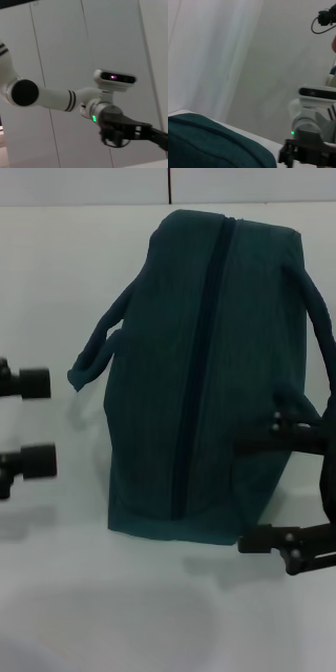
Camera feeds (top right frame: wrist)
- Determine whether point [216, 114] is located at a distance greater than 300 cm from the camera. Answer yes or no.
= no
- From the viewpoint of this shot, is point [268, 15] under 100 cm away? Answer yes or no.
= no
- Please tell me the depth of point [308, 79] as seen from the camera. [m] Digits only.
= 1.702
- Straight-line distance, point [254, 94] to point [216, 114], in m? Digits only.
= 0.409
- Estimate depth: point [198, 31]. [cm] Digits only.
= 77.6
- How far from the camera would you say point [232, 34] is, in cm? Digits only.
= 116.7
